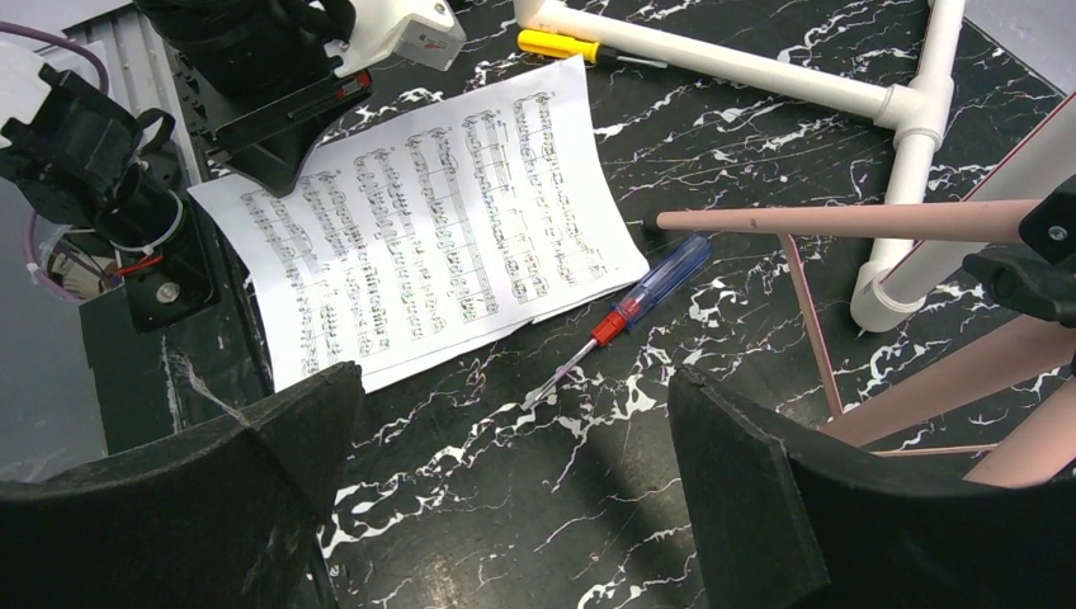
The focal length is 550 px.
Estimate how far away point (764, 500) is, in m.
0.088
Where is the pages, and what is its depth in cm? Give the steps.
Pixel: (420, 242)
Endpoints: (258, 298), (603, 177)
Size in the image = sqrt((603 - 258)^2 + (298 - 177)^2) = 366 px
True size ≈ 30.4 cm
Depth = focal length * true size / size in the image = 550 * 30.4 / 366 = 45.7 cm
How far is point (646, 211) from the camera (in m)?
0.448
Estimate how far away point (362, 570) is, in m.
0.362
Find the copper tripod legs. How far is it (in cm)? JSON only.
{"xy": [826, 220], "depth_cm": 24.7}
